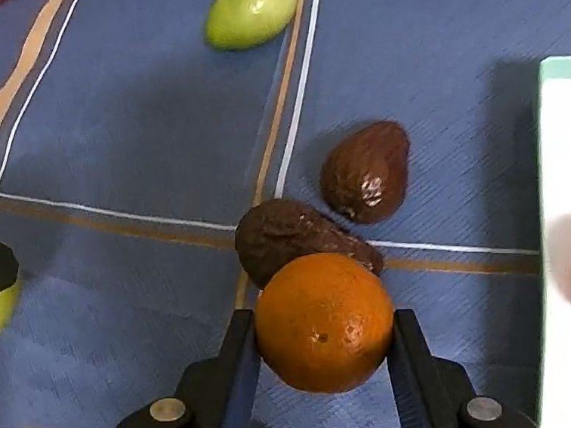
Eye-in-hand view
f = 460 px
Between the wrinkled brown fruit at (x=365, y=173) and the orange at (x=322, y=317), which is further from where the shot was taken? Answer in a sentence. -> The wrinkled brown fruit sits farther back.
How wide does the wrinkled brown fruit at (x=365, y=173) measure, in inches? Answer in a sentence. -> I'd estimate 1.3 in.
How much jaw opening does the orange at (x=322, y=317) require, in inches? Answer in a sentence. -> My estimate is 1.3 in.
